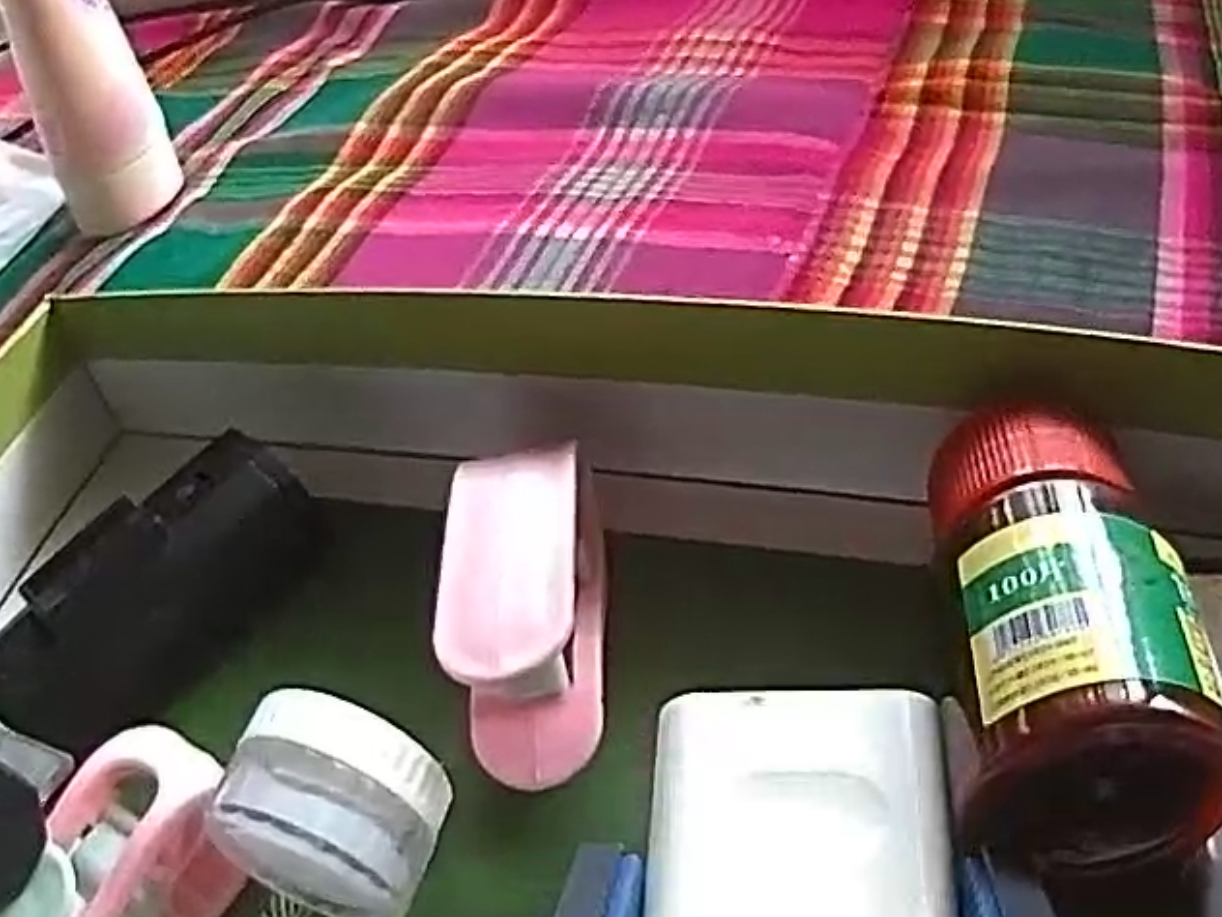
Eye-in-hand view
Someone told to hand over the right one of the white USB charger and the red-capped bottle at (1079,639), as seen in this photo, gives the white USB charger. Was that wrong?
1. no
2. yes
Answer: 2
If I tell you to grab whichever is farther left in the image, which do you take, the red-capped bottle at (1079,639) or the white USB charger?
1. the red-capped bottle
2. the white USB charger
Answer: 2
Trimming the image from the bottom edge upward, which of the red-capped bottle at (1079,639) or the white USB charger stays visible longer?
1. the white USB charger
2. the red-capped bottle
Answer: 2
